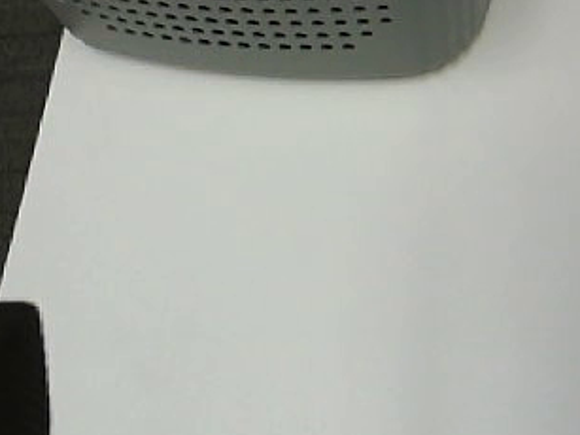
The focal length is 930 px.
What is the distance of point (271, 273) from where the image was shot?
0.432m

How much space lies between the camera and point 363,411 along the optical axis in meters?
0.397

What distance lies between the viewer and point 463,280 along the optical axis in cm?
41.0

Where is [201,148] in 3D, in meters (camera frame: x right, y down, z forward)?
(-0.045, -0.035, 0.468)

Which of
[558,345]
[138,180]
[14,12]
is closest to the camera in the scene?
[558,345]

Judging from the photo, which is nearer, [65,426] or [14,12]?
[65,426]

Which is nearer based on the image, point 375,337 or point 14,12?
point 375,337

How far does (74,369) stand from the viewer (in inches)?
17.13

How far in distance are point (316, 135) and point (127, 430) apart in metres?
0.159

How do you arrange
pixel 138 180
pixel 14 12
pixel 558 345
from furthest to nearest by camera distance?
pixel 14 12 > pixel 138 180 > pixel 558 345

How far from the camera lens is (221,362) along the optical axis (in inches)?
16.55

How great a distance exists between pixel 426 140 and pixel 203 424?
0.163 m

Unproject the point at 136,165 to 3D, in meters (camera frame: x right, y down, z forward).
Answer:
(-0.077, -0.026, 0.472)

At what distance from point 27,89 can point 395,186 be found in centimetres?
116.1

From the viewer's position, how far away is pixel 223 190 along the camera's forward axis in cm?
45.6

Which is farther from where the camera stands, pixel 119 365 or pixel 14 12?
pixel 14 12

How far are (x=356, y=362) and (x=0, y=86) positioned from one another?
1227 millimetres

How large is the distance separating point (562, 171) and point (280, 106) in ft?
0.464

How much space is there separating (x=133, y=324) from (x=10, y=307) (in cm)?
32.5

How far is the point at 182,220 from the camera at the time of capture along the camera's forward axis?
1.490 feet

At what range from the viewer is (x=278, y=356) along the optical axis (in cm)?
41.5

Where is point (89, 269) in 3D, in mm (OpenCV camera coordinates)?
(-95, 24, 454)

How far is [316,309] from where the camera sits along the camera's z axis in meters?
0.420
